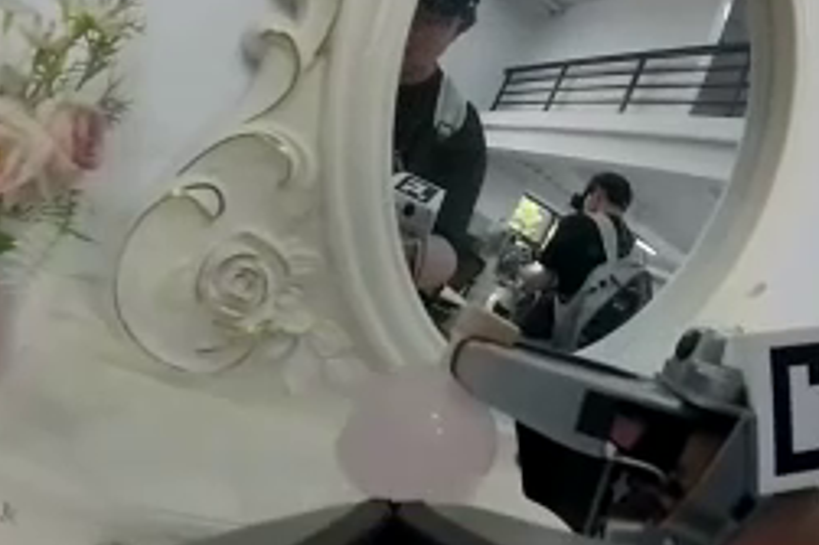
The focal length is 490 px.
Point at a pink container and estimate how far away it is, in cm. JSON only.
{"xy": [419, 442], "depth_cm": 23.7}
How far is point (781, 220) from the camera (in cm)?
47.1
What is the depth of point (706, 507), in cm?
17.3
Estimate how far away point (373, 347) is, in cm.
36.1
